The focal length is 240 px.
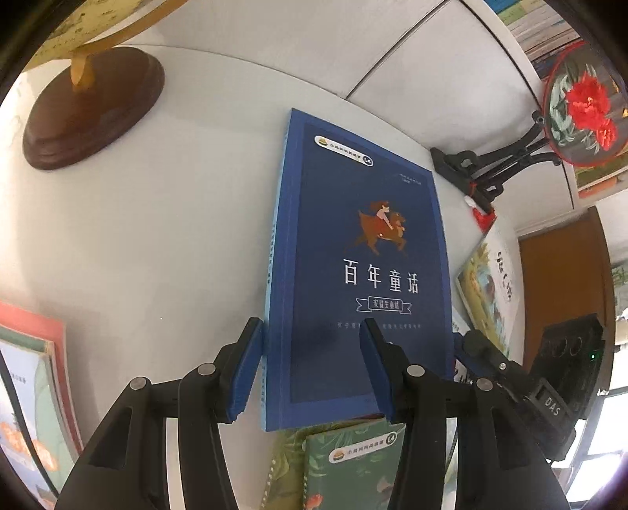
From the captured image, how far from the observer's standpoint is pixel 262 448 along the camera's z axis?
0.378ft

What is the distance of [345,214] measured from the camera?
0.525ft

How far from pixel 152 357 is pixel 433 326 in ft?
0.64

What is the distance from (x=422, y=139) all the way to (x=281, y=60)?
0.19 m

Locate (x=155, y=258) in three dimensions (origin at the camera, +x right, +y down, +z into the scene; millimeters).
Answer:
(-88, -2, 115)

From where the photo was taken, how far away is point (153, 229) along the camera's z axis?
0.12 m

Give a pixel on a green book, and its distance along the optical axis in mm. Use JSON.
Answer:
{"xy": [349, 467], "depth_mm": 117}

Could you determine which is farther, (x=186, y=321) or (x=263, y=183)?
(x=263, y=183)

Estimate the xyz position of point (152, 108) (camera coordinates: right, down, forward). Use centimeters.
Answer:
(-12.1, -11.7, 12.4)

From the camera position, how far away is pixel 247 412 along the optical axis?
11.8 cm

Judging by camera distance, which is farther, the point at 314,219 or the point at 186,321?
the point at 314,219

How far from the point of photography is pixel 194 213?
13.0cm

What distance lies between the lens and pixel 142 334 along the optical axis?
0.10 m

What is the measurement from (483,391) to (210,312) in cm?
13.2

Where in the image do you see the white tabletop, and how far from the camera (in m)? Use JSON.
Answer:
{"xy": [157, 235], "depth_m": 0.118}

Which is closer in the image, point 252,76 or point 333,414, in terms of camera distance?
point 333,414

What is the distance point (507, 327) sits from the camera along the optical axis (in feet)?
0.90

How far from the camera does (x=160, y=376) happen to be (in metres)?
0.10

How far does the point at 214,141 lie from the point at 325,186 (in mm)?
85

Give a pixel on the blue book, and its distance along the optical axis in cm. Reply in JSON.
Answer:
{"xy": [361, 251], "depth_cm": 15.7}
